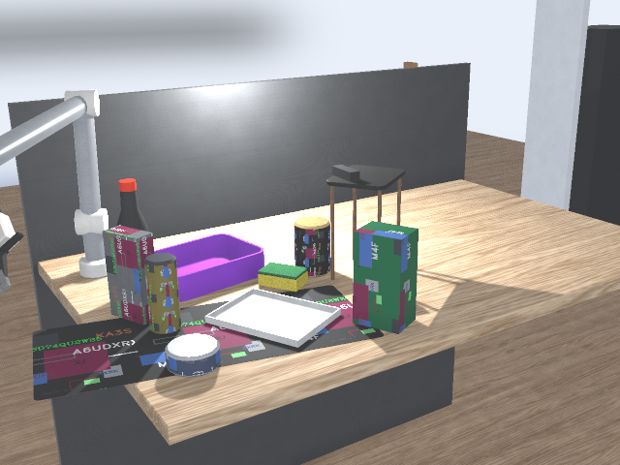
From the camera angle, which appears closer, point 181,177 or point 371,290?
point 371,290

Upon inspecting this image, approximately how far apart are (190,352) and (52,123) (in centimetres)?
50.0

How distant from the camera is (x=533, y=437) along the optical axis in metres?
2.29

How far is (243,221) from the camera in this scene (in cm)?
185.3

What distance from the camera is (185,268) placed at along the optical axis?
5.058 ft

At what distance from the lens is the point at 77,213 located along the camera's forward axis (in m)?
1.48

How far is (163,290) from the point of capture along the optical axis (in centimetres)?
122.4

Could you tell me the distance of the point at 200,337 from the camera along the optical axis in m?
1.17

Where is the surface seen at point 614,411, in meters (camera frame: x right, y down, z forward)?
(1.009, 0.592, 2.428)

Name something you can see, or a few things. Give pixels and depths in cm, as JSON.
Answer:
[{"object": "box", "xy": [385, 276], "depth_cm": 122.6}, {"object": "block", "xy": [346, 172], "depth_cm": 140.7}, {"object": "tray", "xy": [274, 317], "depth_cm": 130.9}]

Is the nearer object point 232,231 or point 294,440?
point 232,231

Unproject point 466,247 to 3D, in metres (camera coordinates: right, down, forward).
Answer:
(0.352, 0.034, 1.651)

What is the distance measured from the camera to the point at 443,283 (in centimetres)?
145.5

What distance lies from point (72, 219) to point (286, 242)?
479mm

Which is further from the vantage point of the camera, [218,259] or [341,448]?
[341,448]

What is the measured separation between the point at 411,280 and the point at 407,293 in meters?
0.02

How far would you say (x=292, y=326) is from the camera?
1.27 m

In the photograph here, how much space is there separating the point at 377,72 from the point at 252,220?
52.0cm
